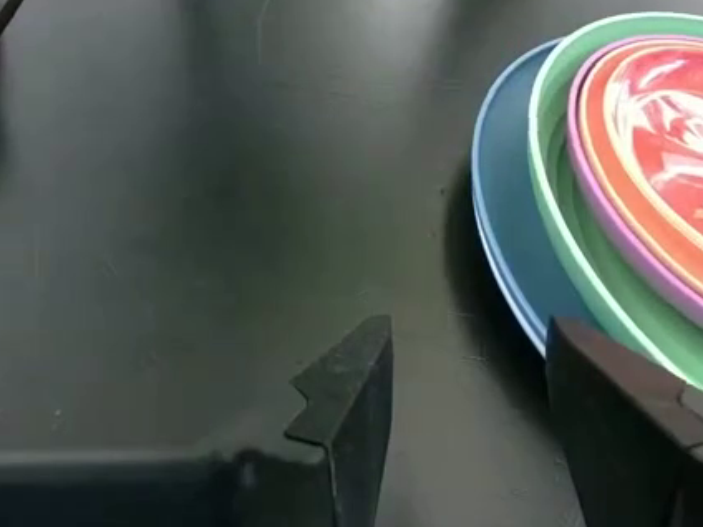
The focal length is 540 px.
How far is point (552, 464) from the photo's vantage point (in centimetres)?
17.6

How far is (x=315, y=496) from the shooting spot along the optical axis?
0.053m

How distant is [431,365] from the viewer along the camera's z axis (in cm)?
19.4

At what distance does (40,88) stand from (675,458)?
0.916 ft

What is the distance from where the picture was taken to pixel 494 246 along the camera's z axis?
0.194 metres

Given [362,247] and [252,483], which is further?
[362,247]

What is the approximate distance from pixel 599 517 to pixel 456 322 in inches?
4.89

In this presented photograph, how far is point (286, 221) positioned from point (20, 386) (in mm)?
104

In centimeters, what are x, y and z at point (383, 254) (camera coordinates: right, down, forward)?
(1.4, -0.4, 21.9)

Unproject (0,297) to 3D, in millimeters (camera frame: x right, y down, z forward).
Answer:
(-118, 11, 198)

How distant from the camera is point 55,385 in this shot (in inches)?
7.19

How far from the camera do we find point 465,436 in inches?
7.10

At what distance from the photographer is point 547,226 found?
0.175 metres

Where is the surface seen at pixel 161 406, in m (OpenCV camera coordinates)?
(-0.060, 0.046, 0.181)

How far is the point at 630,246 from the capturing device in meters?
0.165

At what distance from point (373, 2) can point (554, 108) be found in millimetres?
156

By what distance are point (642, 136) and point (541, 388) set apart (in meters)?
0.108

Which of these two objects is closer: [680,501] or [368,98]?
[680,501]

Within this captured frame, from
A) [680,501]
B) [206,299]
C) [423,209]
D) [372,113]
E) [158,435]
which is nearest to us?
[680,501]

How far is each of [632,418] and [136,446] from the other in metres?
0.151

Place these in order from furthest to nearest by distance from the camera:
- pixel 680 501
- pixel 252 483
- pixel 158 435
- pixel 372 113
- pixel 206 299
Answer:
pixel 372 113 → pixel 206 299 → pixel 158 435 → pixel 680 501 → pixel 252 483

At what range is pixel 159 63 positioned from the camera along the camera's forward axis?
10.66 inches

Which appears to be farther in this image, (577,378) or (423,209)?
(423,209)
